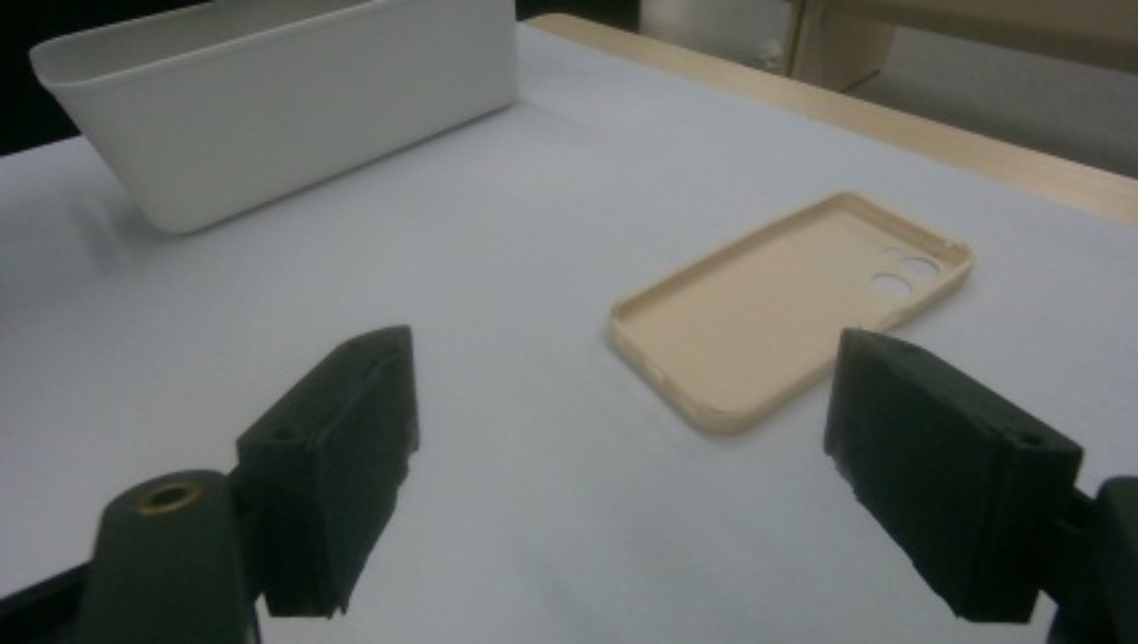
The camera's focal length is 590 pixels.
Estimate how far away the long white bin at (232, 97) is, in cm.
34.7
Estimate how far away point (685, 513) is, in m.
0.20
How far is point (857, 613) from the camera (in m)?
0.17
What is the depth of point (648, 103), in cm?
43.6
